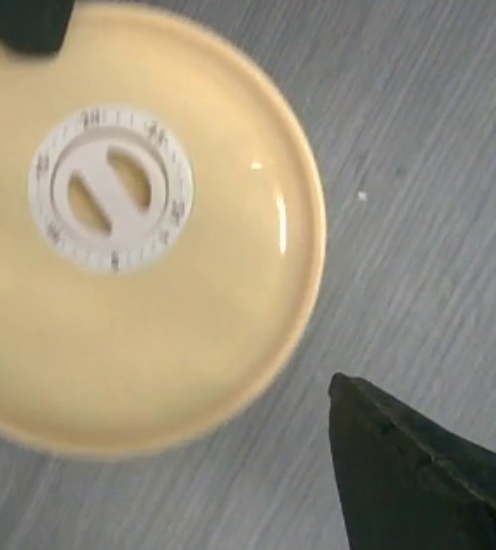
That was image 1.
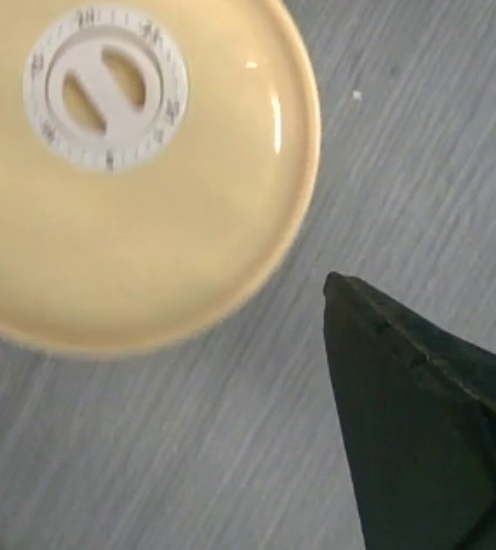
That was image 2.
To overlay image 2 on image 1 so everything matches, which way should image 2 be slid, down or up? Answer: Down.
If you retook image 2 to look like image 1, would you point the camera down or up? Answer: Up.
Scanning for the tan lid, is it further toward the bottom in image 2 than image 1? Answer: No.
